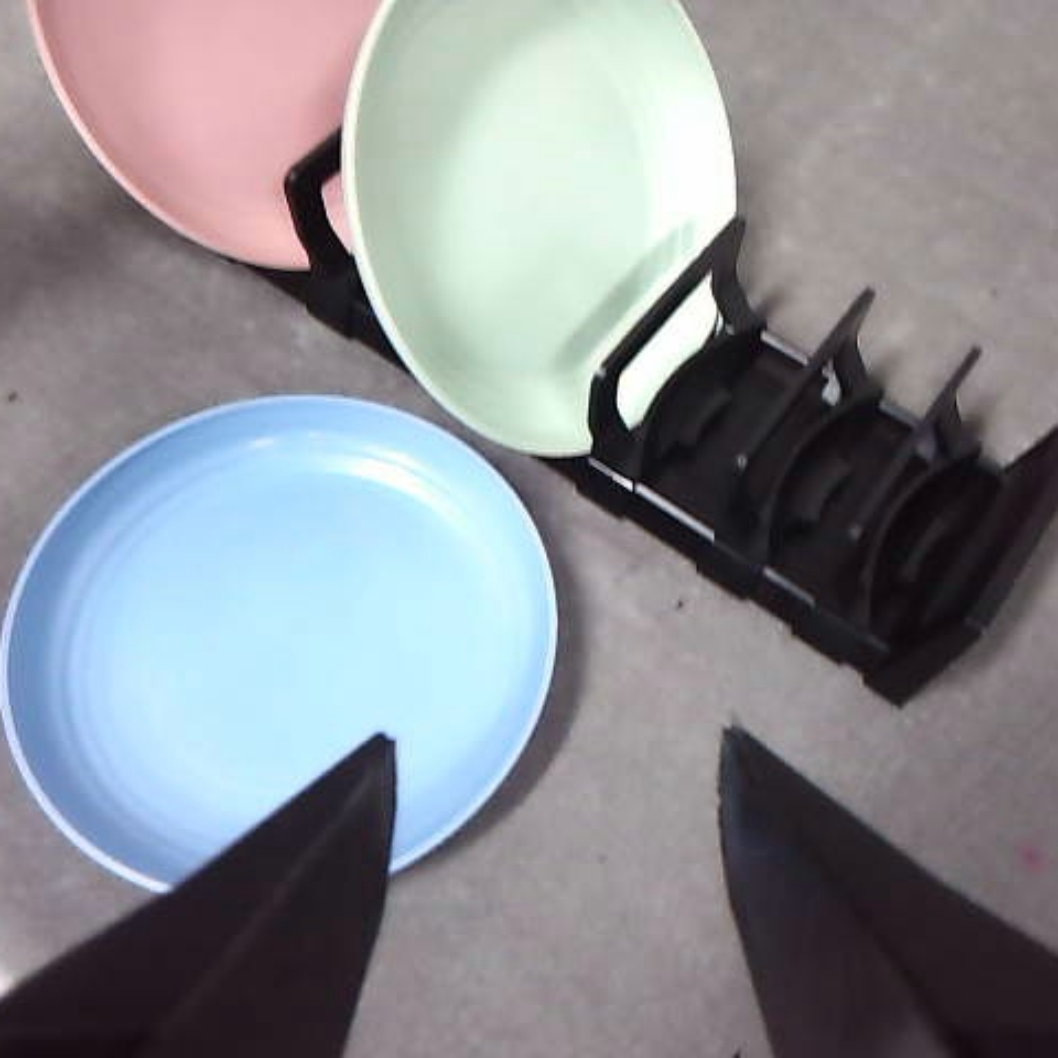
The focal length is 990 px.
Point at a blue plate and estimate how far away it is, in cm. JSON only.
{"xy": [289, 578], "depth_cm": 39.8}
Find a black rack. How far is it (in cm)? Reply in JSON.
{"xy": [862, 519], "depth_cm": 34.4}
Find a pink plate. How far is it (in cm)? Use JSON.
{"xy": [197, 98], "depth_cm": 43.0}
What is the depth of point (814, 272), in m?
0.50
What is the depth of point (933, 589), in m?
0.38
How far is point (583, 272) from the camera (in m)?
0.43
